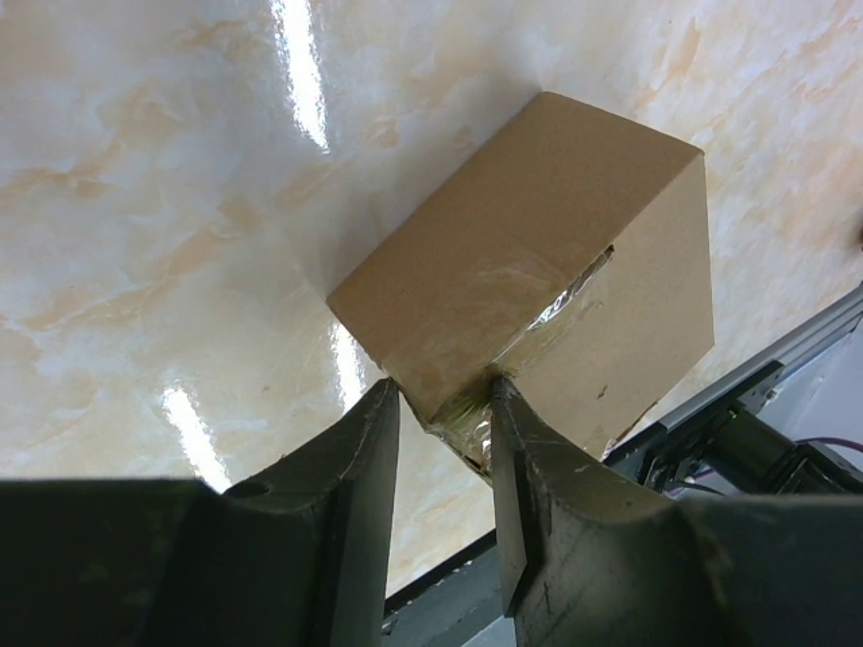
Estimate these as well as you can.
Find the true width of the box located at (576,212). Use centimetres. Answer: 10.0 cm
